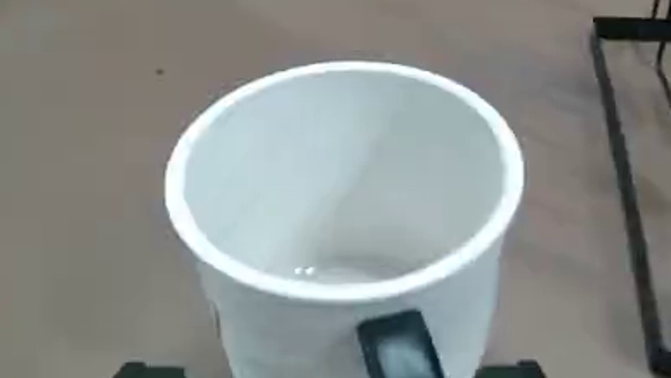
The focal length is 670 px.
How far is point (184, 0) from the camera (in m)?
0.438
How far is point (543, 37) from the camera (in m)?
0.392
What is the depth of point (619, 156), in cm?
30.3
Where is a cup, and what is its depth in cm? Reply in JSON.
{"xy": [345, 238], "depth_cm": 24.5}
